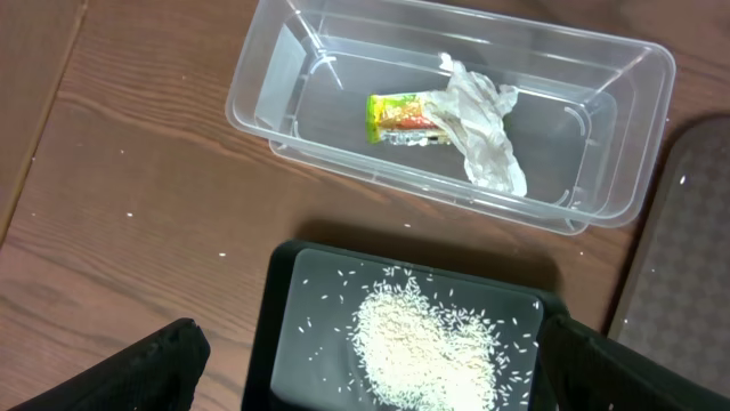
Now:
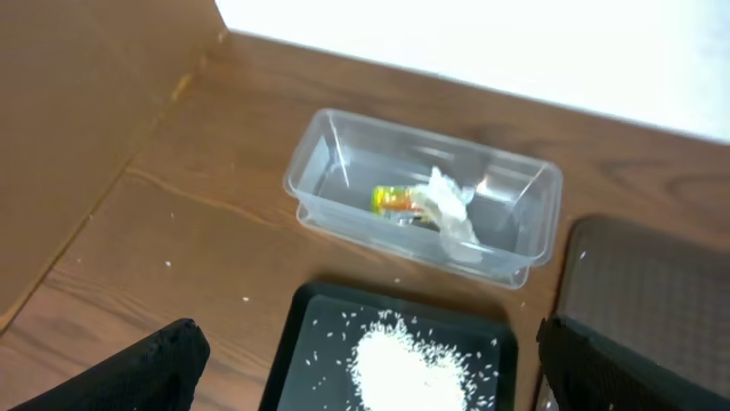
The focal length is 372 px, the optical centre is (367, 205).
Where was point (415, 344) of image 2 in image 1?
[431, 308]
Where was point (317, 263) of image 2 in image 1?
[303, 205]
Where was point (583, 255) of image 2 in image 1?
[683, 179]
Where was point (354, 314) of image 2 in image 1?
[352, 272]
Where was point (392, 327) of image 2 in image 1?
[402, 287]
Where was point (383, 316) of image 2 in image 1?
[390, 274]
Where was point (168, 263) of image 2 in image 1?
[129, 213]
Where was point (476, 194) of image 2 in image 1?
[521, 94]
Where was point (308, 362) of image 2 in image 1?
[301, 329]
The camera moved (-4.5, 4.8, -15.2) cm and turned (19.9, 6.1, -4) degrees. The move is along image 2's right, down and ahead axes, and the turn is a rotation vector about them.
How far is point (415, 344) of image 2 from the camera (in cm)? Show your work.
In image 1: (431, 308)
Lens distortion: small
With the camera's turn undone = (431, 308) rotated by (-19.9, -6.1, 4) degrees = (385, 470)
Disparity in y = 470 - 344 = 126 px
Pixels from centre = 470 - 205 = 265 px
Depth = (focal length · move down - pixels from centre · move ahead) / disparity = (372 · 4.8 - 265 · (-15.2)) / 126 = (1785.6 - (-4028)) / 126 = 5813.6 / 126 = 46.1 cm
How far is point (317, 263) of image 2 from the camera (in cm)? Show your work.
In image 1: (303, 205)
Lens distortion: small
With the camera's turn undone = (303, 205) rotated by (-19.9, -6.1, 4) degrees = (251, 335)
Disparity in y = 335 - 263 = 72 px
Pixels from centre = 335 - 205 = 130 px
Depth = (focal length · move down - pixels from centre · move ahead) / disparity = (372 · 4.8 - 130 · (-15.2)) / 72 = (1785.6 - (-1976)) / 72 = 3761.6 / 72 = 52.2 cm
